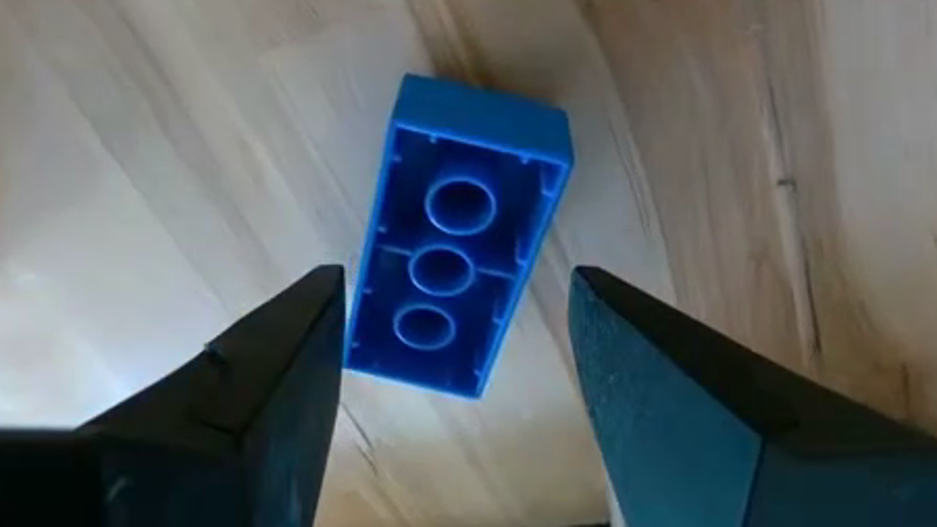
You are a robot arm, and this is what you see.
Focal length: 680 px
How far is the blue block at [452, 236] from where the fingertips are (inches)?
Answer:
Roughly 0.9 in
